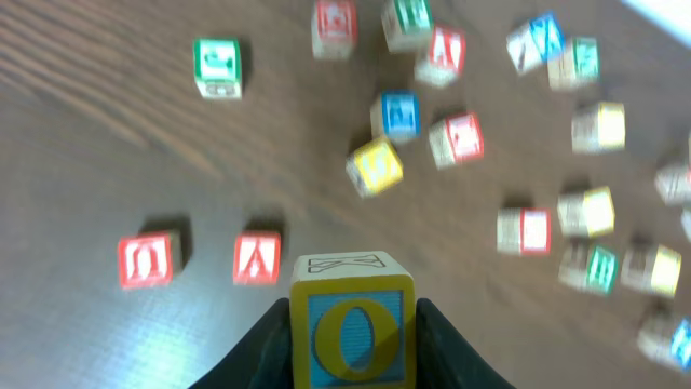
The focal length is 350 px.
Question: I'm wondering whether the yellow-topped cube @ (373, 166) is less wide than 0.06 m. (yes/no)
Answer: yes

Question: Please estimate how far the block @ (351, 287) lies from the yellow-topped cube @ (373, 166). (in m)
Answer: around 0.187 m

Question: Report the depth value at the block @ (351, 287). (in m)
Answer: around 0.081 m

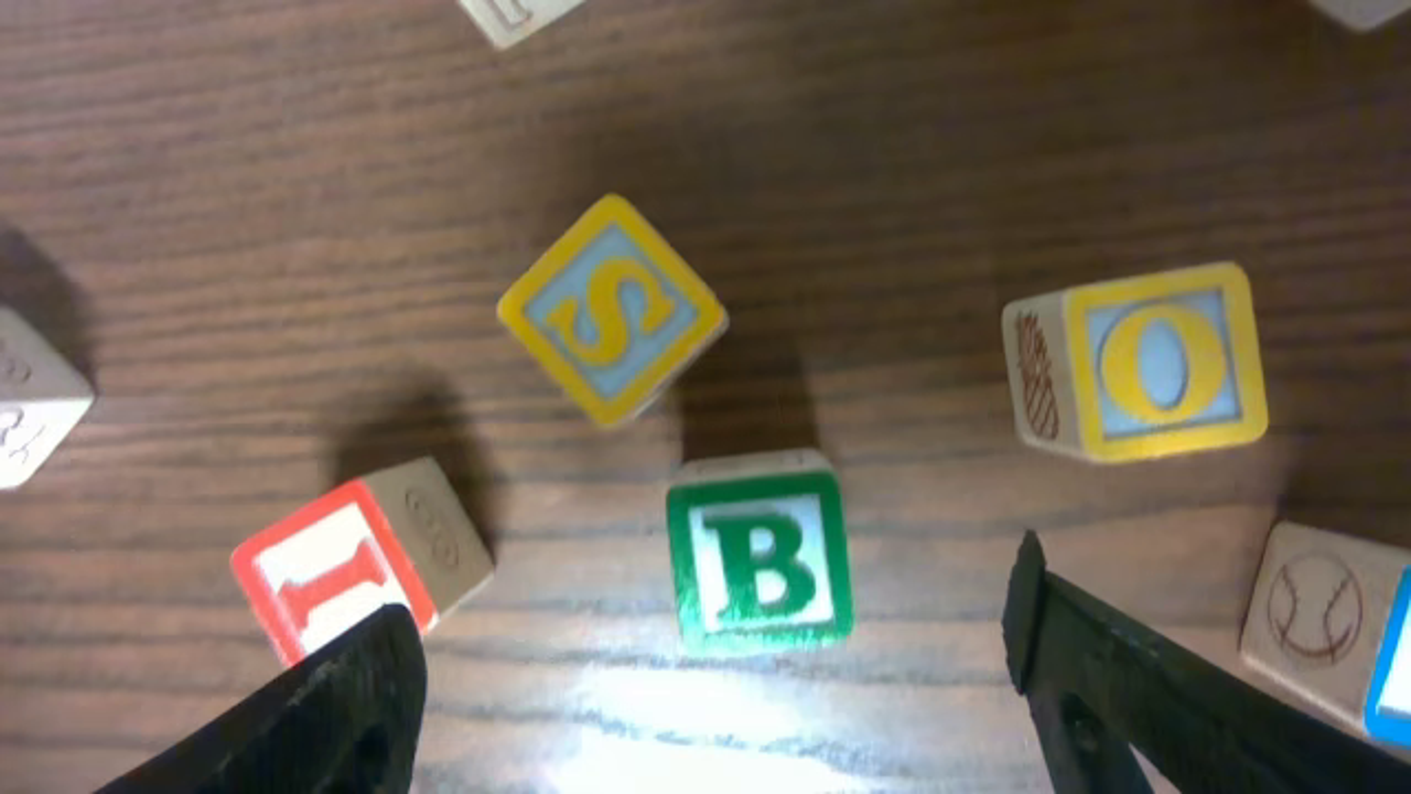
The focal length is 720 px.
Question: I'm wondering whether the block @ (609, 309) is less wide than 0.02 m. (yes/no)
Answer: no

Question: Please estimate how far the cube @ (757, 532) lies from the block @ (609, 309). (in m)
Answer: around 0.045 m

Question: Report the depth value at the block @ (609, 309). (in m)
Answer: around 0.122 m

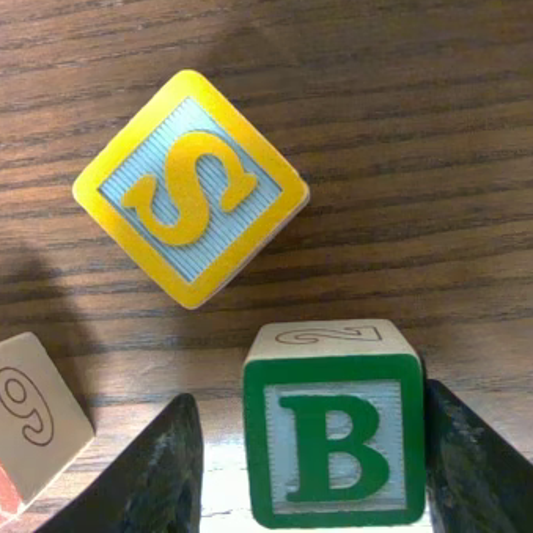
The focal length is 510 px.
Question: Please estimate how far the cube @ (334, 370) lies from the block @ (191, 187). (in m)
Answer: around 0.038 m

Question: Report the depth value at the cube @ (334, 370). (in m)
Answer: around 0.083 m

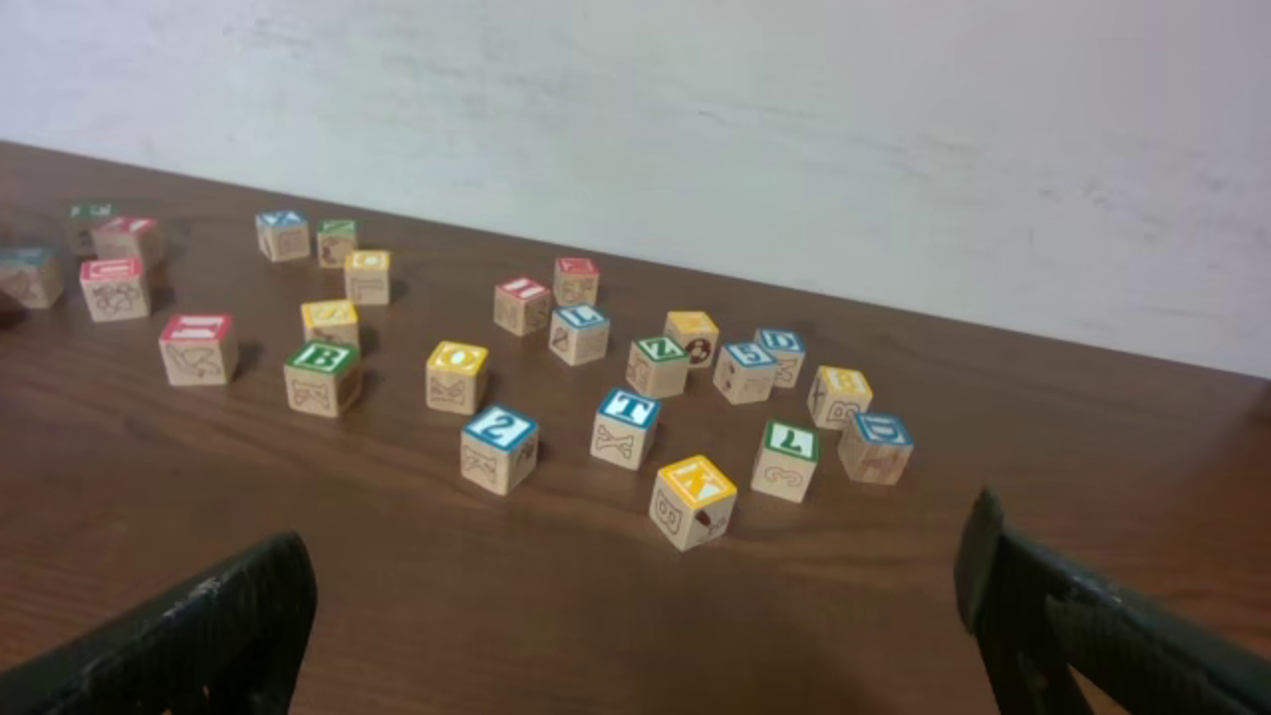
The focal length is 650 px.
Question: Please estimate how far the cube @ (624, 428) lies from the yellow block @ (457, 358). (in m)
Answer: around 0.108 m

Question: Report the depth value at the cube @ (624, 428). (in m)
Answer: around 0.350 m

